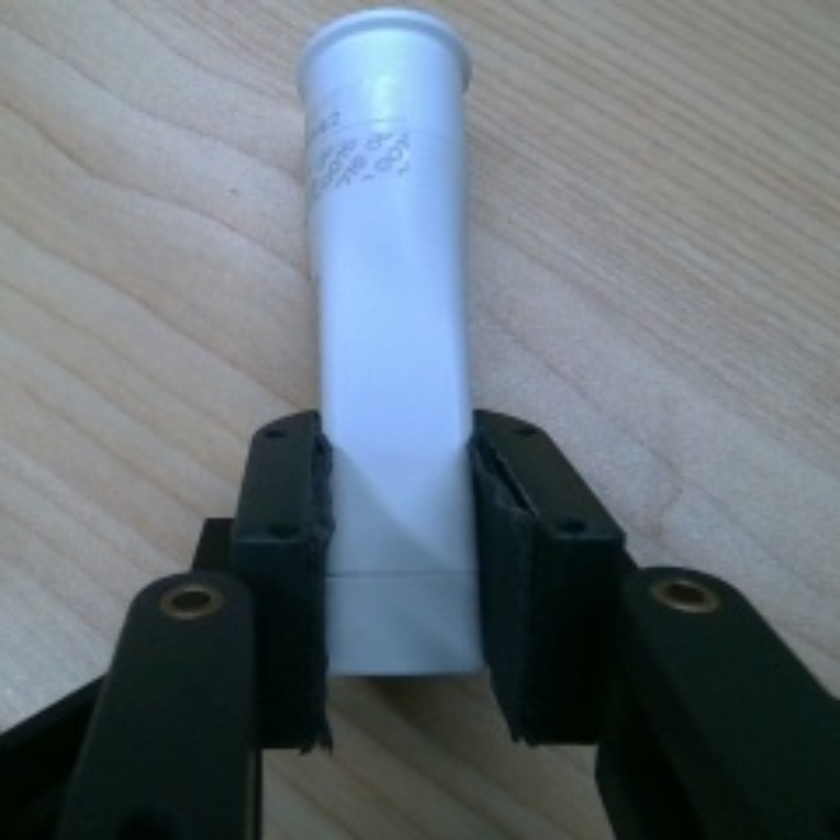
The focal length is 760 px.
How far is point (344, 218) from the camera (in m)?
0.104
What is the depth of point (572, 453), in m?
0.115
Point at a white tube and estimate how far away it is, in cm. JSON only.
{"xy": [390, 330], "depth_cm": 8.4}
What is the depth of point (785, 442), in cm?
11.6
